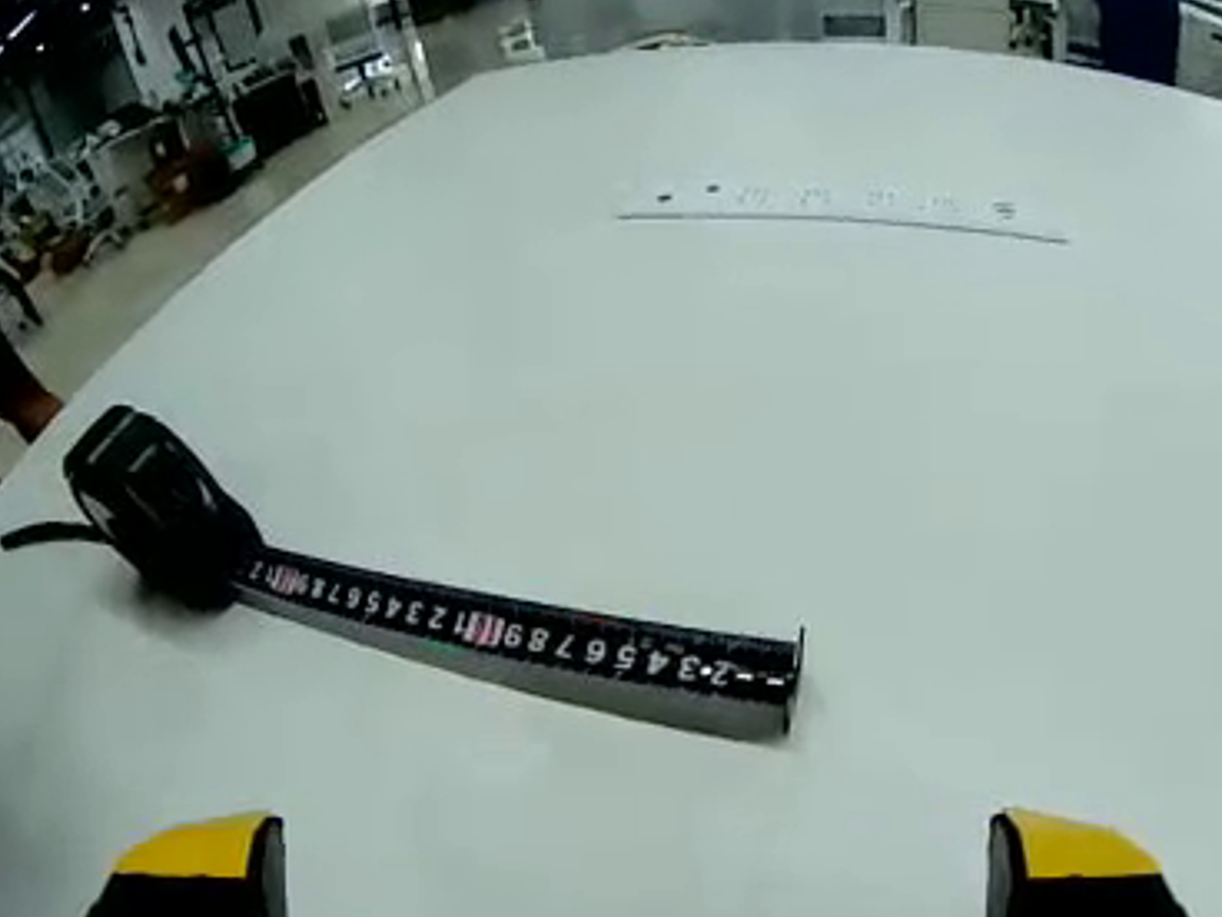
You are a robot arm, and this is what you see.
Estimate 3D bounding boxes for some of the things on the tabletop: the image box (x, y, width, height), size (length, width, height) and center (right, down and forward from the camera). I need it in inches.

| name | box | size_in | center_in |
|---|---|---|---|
| black tape measure | [3, 405, 801, 333] | [12.9, 2.3, 3.2] | [-4.2, 1.3, 9.0] |

